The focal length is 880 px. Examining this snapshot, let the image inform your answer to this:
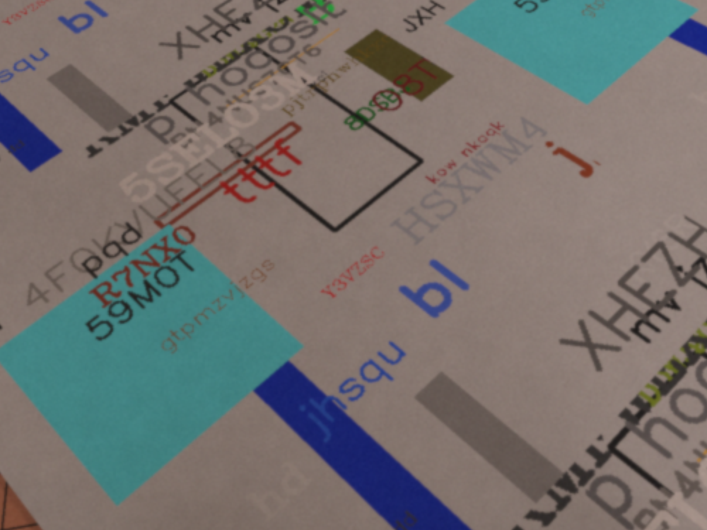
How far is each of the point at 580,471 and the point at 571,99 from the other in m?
0.085

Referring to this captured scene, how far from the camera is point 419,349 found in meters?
0.157

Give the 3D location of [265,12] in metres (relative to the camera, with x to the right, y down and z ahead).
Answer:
(-0.022, -0.063, 0.218)

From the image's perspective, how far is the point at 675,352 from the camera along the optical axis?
0.151 m

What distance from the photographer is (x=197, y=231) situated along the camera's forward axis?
0.586ft

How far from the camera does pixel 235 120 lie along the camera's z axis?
0.196 m

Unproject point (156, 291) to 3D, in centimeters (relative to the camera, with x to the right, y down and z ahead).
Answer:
(-3.8, 0.5, 17.1)

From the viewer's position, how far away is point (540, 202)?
0.173 meters

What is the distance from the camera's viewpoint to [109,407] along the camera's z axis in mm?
157

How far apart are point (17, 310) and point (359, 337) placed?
0.067m

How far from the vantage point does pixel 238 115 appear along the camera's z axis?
197 millimetres

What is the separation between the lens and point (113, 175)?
190 millimetres

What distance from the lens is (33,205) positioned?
0.188 metres

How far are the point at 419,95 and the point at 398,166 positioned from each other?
0.021m

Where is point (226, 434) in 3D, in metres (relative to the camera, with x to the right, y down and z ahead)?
(-0.022, 0.029, 0.151)
